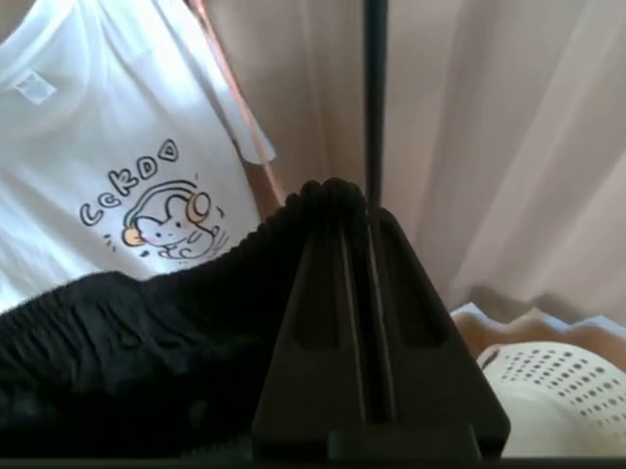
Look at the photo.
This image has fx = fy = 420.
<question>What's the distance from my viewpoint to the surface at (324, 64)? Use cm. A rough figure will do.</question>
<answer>About 63 cm.</answer>
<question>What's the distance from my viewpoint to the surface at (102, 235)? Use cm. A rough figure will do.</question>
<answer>About 64 cm.</answer>
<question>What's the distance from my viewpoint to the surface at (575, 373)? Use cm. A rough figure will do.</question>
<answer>About 102 cm.</answer>
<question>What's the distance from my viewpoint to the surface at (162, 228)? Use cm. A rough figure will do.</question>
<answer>About 70 cm.</answer>
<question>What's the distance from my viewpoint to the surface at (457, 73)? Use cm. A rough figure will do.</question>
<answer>About 63 cm.</answer>
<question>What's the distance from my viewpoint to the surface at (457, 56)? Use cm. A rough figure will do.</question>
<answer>About 60 cm.</answer>
